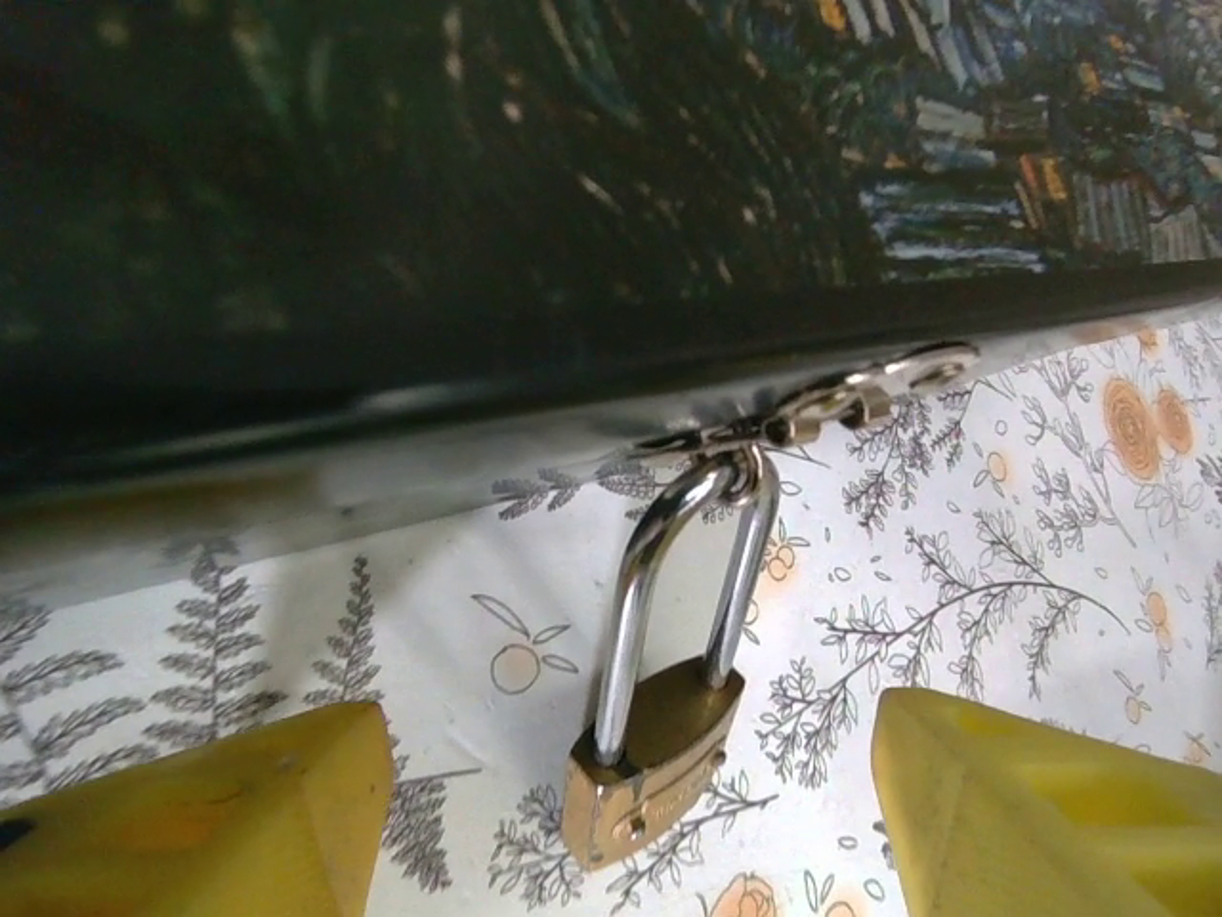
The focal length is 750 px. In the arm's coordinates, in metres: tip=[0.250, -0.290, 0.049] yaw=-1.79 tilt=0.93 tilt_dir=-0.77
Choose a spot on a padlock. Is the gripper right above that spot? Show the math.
Padlock: at (646, 763)
Spot straight below the gripper: (602, 730)
Gap right in the image ≈ 0.007 m
Gap up in the image ≈ -0.005 m
Image right, in the arm's axes = (cos(yaw), sin(yaw)) = (cos(-1.79), sin(-1.79)) = (-0.217, -0.976)
Image up, in the arm's axes = (-sin(yaw), cos(yaw)) = (0.976, -0.217)
Move = gap right × image right + gap up × image up = 0.007 × (-0.217, -0.976) + (-0.005) × (0.976, -0.217) = (-0.006, -0.006) m
Target = tip + move = (0.250, -0.290) + (-0.006, -0.006) = (0.244, -0.296) m
Length of the move = √((-0.006)² + (-0.006)²) = 0.008 m
Lined up (within 0.02 m)? 0.008 < 0.02, so yes
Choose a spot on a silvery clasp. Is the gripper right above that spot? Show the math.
Silvery clasp: at (848, 398)
Spot straight below the gripper: (602, 730)
Gap right in the image ≈ -0.009 m, after correcting for the viewing angle (in raw pixels, the point is right of the landing spot)
Gap up in the image ≈ 0.028 m
Image right, in the arm's axes = (cos(yaw), sin(yaw)) = (cos(-1.79), sin(-1.79)) = (-0.217, -0.976)
Image up, in the arm's axes = (-sin(yaw), cos(yaw)) = (0.976, -0.217)
Move = gap right × image right + gap up × image up = -0.009 × (-0.217, -0.976) + 0.028 × (0.976, -0.217) = (0.029, 0.003) m
Target = tip + move = (0.250, -0.290) + (0.029, 0.003) = (0.279, -0.287) m
Length of the move = √(0.029² + 0.003²) = 0.029 m
Lined up (within 0.02 m)? 0.029 ≥ 0.02, so no
